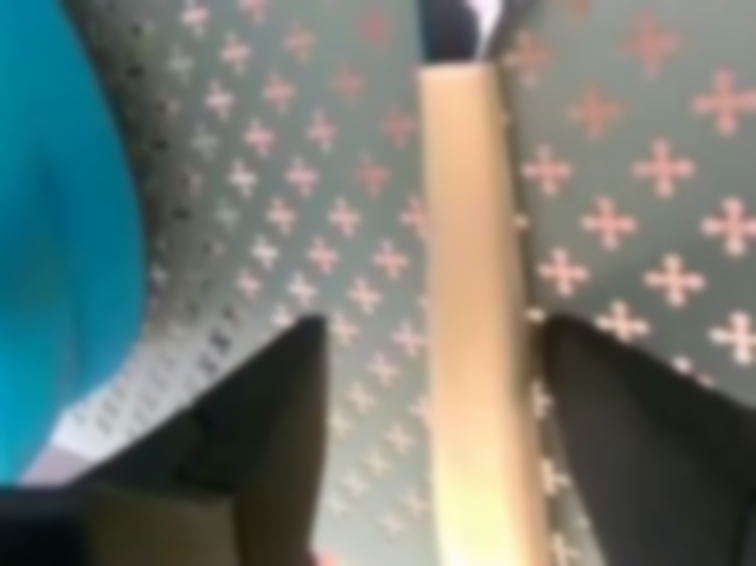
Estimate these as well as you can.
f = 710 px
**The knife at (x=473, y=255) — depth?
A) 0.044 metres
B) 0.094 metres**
B

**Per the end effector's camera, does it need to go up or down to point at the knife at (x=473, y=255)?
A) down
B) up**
B

